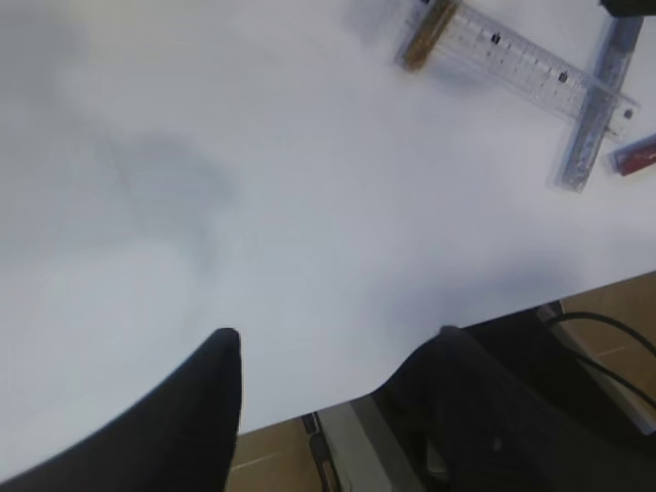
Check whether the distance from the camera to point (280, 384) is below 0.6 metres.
Yes.
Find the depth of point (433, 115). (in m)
It's about 0.323 metres away.
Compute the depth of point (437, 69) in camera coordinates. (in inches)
About 12.7 inches.
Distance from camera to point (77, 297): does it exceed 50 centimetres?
No.
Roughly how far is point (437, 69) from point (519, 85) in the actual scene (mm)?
~55 millimetres
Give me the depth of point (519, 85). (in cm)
It's about 32.8 centimetres away.
